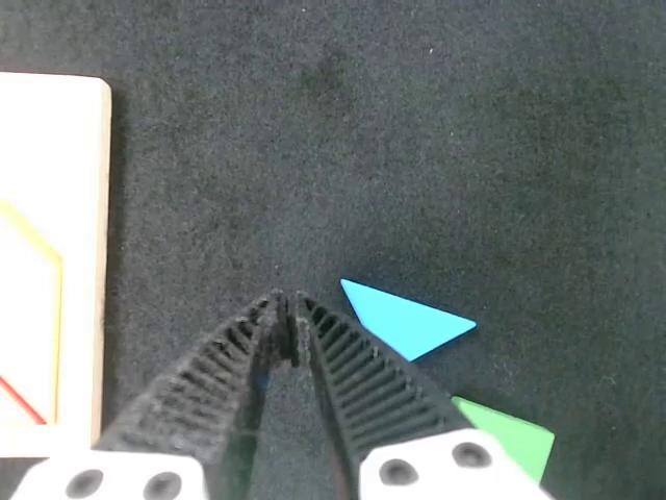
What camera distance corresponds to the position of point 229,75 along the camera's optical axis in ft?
0.541

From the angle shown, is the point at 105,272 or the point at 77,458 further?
the point at 105,272

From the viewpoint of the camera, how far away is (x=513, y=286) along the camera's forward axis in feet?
0.555

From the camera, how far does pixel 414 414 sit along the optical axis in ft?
0.289

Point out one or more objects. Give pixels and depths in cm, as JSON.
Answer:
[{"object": "light-blue triangle", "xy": [406, 322], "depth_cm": 15.7}]

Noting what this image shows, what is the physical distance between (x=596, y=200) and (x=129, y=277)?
167mm

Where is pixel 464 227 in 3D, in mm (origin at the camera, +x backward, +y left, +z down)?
(-169, -49, -5)

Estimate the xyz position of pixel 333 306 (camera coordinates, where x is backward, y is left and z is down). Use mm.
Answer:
(-164, -2, 22)

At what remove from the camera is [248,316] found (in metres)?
0.117

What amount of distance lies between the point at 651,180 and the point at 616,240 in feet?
0.087

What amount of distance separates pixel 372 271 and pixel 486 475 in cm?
9.6

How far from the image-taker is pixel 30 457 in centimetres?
15.4

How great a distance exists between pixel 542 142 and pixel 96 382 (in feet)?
0.574

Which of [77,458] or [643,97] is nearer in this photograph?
[77,458]

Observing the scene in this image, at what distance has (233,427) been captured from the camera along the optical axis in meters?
0.084

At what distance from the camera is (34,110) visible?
15.7 centimetres

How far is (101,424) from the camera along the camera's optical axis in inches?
6.19
